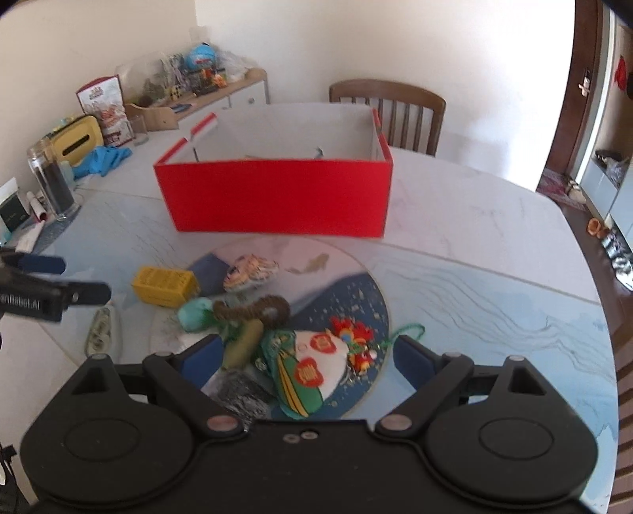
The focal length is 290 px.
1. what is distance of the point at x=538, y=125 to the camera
I'd say 82.6 cm.
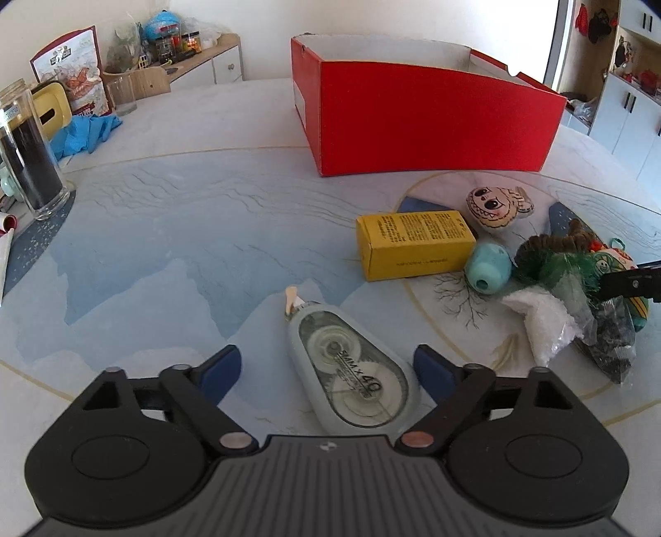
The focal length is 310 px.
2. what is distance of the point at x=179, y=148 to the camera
I'd say 33.1 cm.
